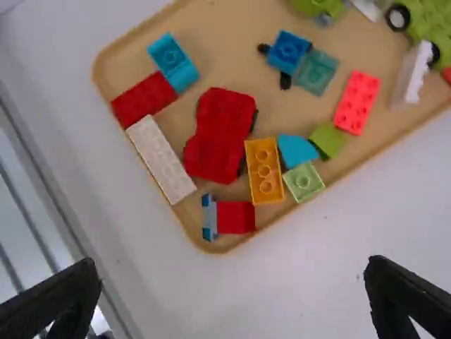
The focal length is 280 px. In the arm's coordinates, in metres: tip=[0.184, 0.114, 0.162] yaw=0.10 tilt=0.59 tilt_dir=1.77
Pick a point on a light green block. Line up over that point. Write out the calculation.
Light green block: at (304, 181)
Where the gripper would land: (244, 230)
Error right in the image ≈ 0.059 m
Error up in the image ≈ 0.047 m
Image right, in the arm's axes = (cos(yaw), sin(yaw)) = (cos(0.10), sin(0.10)) = (0.995, 0.100)
Image up, in the arm's axes = (-sin(yaw), cos(yaw)) = (-0.100, 0.995)
Move = error right × image right + error up × image up = 0.059 × (0.995, 0.100) + 0.047 × (-0.100, 0.995) = (0.054, 0.053) m
Target = tip + move = (0.184, 0.114) + (0.054, 0.053) = (0.238, 0.167) m
Length of the move = √(0.054² + 0.053²) = 0.076 m
Lined up to begin with (within 0.02 m)? 0.076 ≥ 0.02, so no
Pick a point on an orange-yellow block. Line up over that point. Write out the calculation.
Orange-yellow block: at (265, 171)
Where the gripper would land: (244, 230)
Error right in the image ≈ 0.021 m
Error up in the image ≈ 0.059 m
Image right, in the arm's axes = (cos(yaw), sin(yaw)) = (cos(0.10), sin(0.10)) = (0.995, 0.100)
Image up, in the arm's axes = (-sin(yaw), cos(yaw)) = (-0.100, 0.995)
Move = error right × image right + error up × image up = 0.021 × (0.995, 0.100) + 0.059 × (-0.100, 0.995) = (0.015, 0.061) m
Target = tip + move = (0.184, 0.114) + (0.015, 0.061) = (0.199, 0.175) m
Length of the move = √(0.015² + 0.061²) = 0.063 m
Lined up to begin with (within 0.02 m)? 0.063 ≥ 0.02, so no
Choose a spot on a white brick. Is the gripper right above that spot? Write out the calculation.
White brick: at (161, 159)
Where the gripper would land: (244, 230)
Error right in the image ≈ -0.088 m
Error up in the image ≈ 0.073 m
Image right, in the arm's axes = (cos(yaw), sin(yaw)) = (cos(0.10), sin(0.10)) = (0.995, 0.100)
Image up, in the arm's axes = (-sin(yaw), cos(yaw)) = (-0.100, 0.995)
Move = error right × image right + error up × image up = -0.088 × (0.995, 0.100) + 0.073 × (-0.100, 0.995) = (-0.095, 0.064) m
Target = tip + move = (0.184, 0.114) + (-0.095, 0.064) = (0.089, 0.178) m
Length of the move = √((-0.095)² + 0.064²) = 0.115 m
Lined up (within 0.02 m)? 0.115 ≥ 0.02, so no
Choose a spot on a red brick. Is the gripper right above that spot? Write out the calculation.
Red brick: at (356, 102)
Where the gripper would land: (244, 230)
Error right in the image ≈ 0.120 m
Error up in the image ≈ 0.131 m
Image right, in the arm's axes = (cos(yaw), sin(yaw)) = (cos(0.10), sin(0.10)) = (0.995, 0.100)
Image up, in the arm's axes = (-sin(yaw), cos(yaw)) = (-0.100, 0.995)
Move = error right × image right + error up × image up = 0.120 × (0.995, 0.100) + 0.131 × (-0.100, 0.995) = (0.106, 0.142) m
Target = tip + move = (0.184, 0.114) + (0.106, 0.142) = (0.290, 0.256) m
Length of the move = √(0.106² + 0.142²) = 0.177 m
Lined up (within 0.02 m)? 0.177 ≥ 0.02, so no
